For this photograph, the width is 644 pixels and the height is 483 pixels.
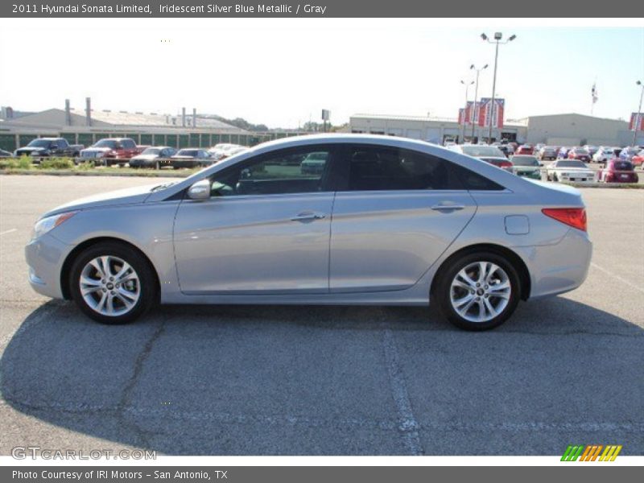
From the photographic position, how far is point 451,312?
465 cm

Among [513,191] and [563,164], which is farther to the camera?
[563,164]

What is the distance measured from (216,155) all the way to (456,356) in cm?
3424

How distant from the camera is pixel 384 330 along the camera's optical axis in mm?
4707

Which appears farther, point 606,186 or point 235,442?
point 606,186

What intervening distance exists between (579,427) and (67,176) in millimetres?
21873

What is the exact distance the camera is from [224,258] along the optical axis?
456cm

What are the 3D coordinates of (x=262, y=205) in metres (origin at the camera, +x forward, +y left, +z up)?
(4.57, 0.51, 0.31)

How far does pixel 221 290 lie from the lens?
4.62m

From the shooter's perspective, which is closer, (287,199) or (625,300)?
(287,199)

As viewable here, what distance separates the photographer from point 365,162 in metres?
4.73

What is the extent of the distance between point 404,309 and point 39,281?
11.1 feet

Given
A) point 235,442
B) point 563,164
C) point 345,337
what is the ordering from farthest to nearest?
point 563,164 > point 345,337 > point 235,442

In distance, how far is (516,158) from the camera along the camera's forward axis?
24281 mm

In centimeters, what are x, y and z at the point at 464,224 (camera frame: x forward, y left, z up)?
(456, -121, 14)

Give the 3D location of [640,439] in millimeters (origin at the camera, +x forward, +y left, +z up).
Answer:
(3117, -1855, -1152)

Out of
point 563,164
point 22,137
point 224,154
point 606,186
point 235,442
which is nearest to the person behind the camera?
point 235,442

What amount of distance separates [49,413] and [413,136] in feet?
247

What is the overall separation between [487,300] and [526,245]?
575 mm

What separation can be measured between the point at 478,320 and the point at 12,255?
5.96 m

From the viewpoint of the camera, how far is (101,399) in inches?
136

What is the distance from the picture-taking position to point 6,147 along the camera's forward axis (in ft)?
182

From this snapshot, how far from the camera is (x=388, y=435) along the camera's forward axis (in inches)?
122
